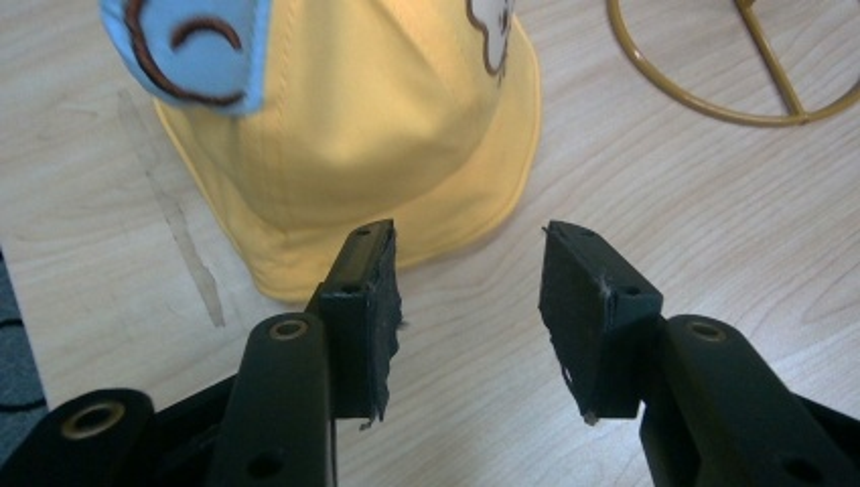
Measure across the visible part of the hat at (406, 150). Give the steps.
Actual span ≈ 18.2 cm
Edge pixels: (179, 150), (534, 150)
Span in the image = 534 − 179 = 355 px
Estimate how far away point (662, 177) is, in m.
0.23
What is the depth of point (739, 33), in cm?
26.0
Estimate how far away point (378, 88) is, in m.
0.15
